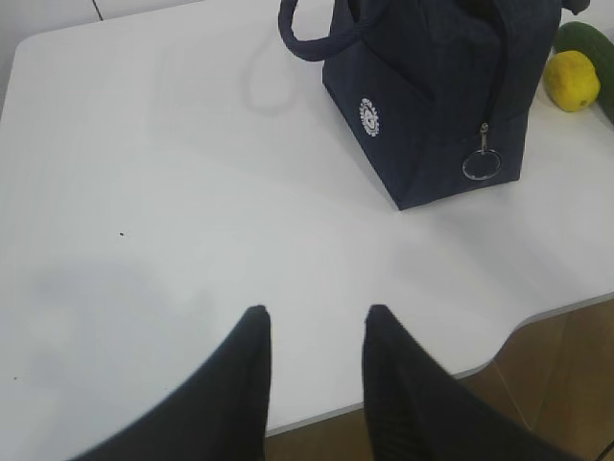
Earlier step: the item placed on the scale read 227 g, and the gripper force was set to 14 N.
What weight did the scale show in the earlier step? The scale showed 227 g.
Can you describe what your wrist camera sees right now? A dark navy bag with a strap and a zip stands near the far edge of a white tabletop, with a yellow lemon and a dark green item to its right. Most of the table is empty, and a brown floor shows past its near edge. Two dark gripper fingers reach in from the bottom of the view.
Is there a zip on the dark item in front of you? Yes, there is.
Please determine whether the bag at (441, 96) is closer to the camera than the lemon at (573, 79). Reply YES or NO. YES
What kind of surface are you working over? A white tabletop
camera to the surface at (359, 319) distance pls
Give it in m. 0.375
